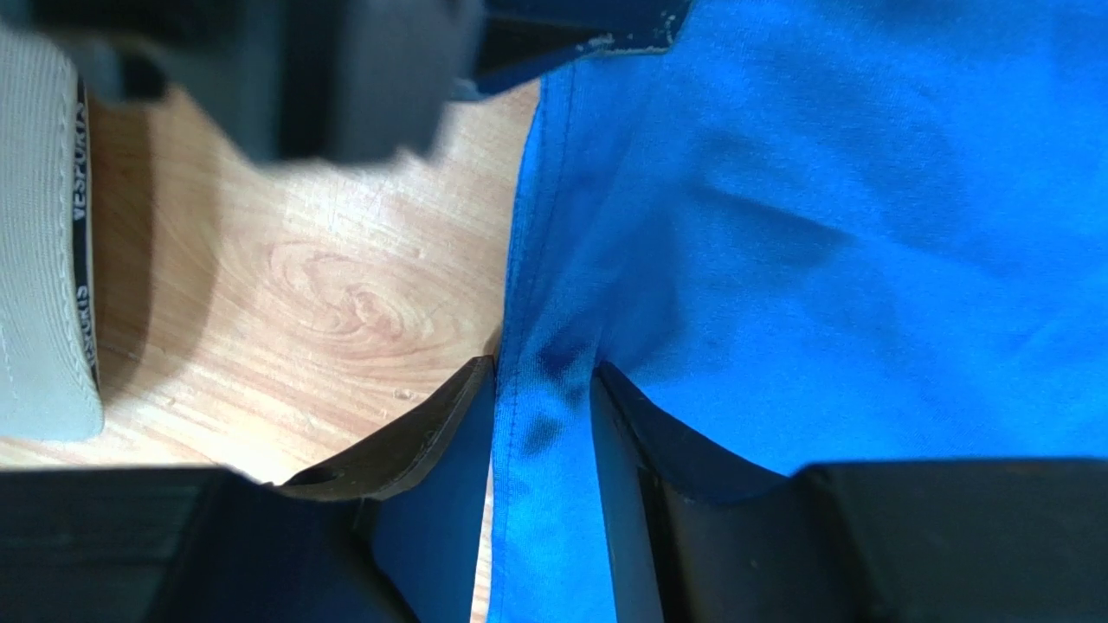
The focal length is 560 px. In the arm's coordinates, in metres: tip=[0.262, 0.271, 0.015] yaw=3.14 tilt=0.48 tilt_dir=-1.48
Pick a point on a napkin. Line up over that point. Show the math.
Napkin: pixel (845, 233)
Going straight down, the gripper lands at: (544, 371)
Error right in the picture ~ 0.070 m
Error up in the picture ~ 0.039 m
Picture right, in the arm's axes = (cos(yaw), sin(yaw)) = (cos(3.14), sin(3.14)) = (-1.000, 0.002)
Picture up, in the arm's axes = (-sin(yaw), cos(yaw)) = (-0.002, -1.000)
Move = error right * picture right + error up * picture up = 0.070 * (-1.000, 0.002) + 0.039 * (-0.002, -1.000) = (-0.070, -0.039) m
New position = tip + move = (0.262, 0.271) + (-0.070, -0.039) = (0.192, 0.232) m
Length of the move = sqrt((-0.070)**2 + (-0.039)**2) = 0.080 m
Lined up before the move (within 0.02 m)? 0.080 >= 0.02, so no
